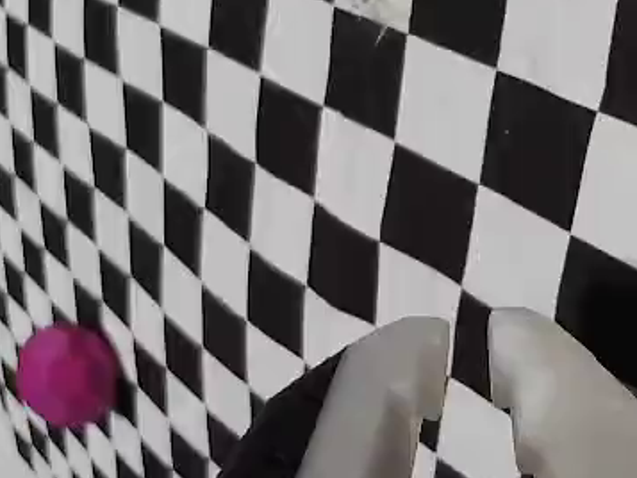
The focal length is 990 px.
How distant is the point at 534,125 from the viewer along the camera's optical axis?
14.9 centimetres

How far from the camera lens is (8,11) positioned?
30.0cm

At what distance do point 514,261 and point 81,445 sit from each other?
0.808 feet

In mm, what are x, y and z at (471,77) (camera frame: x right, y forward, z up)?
(25, 156, 26)

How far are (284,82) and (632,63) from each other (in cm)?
8.2

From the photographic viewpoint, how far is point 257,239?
0.22 m

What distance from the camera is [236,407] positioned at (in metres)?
0.25

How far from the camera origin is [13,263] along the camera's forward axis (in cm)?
35.6

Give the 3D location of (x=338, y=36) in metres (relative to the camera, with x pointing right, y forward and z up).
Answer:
(0.003, 0.178, 0.037)

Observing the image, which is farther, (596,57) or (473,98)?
(473,98)

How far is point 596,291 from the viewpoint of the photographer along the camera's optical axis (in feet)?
0.48

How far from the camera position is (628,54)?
0.13 meters

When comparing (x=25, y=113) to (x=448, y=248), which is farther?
(x=25, y=113)

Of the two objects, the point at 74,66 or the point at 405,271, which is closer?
the point at 405,271

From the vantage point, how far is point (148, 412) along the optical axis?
29.7 centimetres

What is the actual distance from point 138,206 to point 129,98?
3.0cm

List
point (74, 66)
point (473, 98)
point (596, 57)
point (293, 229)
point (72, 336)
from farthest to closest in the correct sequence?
point (72, 336)
point (74, 66)
point (293, 229)
point (473, 98)
point (596, 57)

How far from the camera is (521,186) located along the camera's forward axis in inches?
6.07

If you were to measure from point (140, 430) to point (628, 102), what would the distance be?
217mm

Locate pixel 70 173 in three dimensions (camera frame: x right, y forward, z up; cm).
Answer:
(-7.6, 29.0, 1.9)

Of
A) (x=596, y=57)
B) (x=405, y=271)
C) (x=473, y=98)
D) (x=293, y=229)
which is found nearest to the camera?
(x=596, y=57)

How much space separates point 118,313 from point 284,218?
0.10 metres
